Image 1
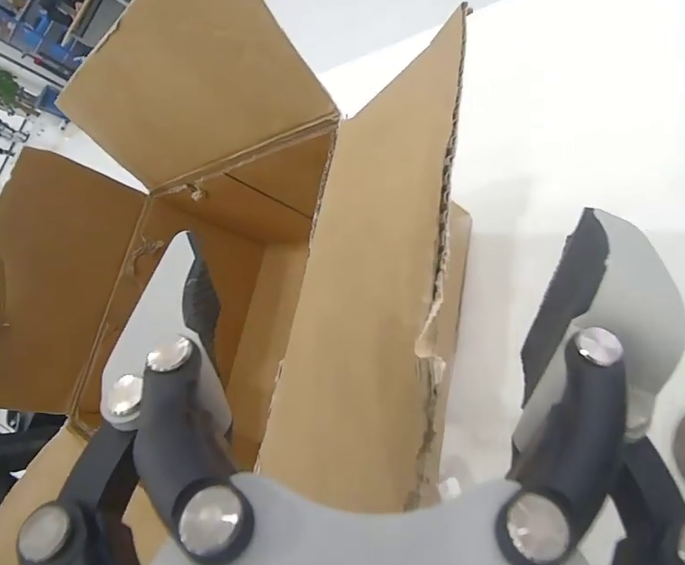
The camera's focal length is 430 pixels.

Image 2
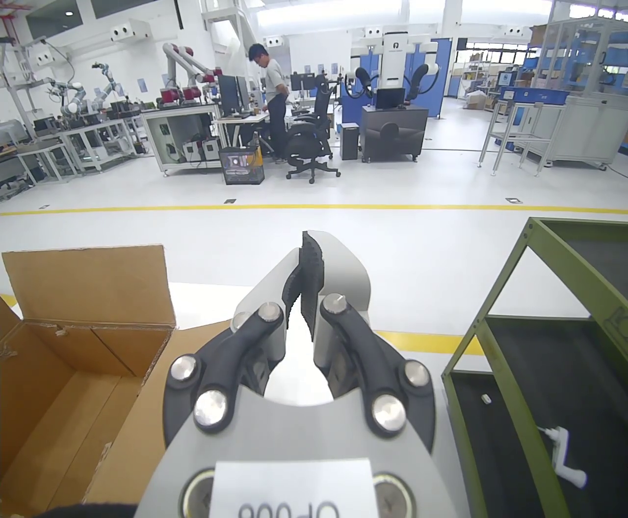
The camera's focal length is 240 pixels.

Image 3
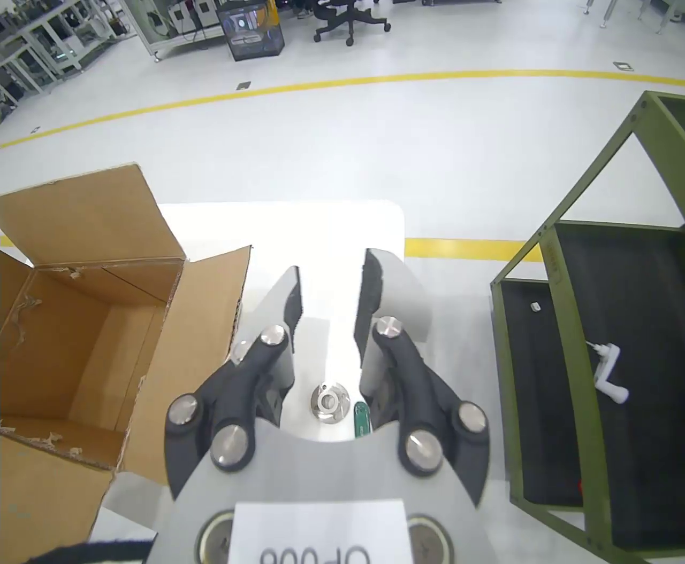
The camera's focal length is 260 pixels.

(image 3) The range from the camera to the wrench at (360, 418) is 345 mm.
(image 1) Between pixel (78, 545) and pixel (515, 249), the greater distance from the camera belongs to pixel (515, 249).
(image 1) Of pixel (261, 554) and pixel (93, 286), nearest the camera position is pixel (261, 554).
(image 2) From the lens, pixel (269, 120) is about 3150 mm away.
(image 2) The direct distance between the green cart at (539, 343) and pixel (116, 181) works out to 4800 mm.
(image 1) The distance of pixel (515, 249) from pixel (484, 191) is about 63 mm.
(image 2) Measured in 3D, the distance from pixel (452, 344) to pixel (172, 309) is 1226 mm.
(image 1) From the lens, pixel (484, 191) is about 354 mm away.
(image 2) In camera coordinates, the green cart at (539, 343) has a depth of 609 mm.
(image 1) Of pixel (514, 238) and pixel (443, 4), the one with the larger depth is pixel (443, 4).
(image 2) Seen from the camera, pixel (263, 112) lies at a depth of 3171 mm.
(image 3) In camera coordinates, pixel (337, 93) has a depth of 1819 mm.
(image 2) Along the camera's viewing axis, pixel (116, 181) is 3534 mm out.
